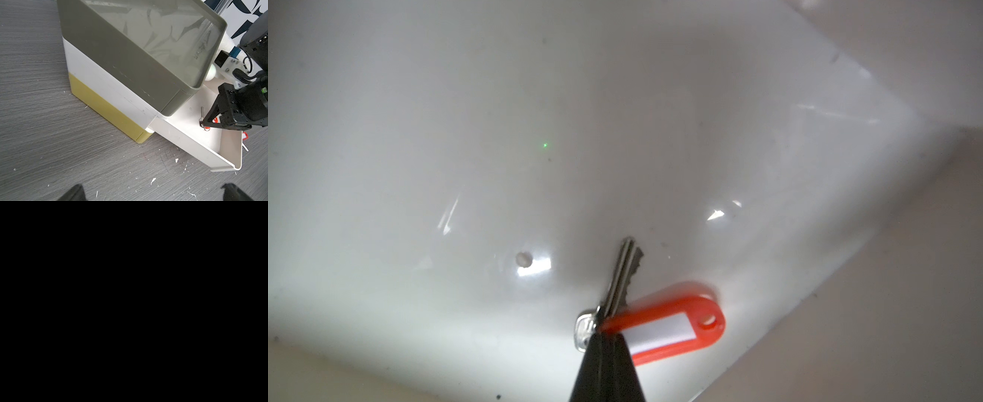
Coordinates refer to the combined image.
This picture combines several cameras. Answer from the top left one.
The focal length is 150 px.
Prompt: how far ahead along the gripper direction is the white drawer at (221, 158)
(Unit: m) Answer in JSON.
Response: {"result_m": 0.124}

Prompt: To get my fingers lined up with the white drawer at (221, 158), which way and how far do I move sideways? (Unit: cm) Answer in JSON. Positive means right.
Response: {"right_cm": 11.8}

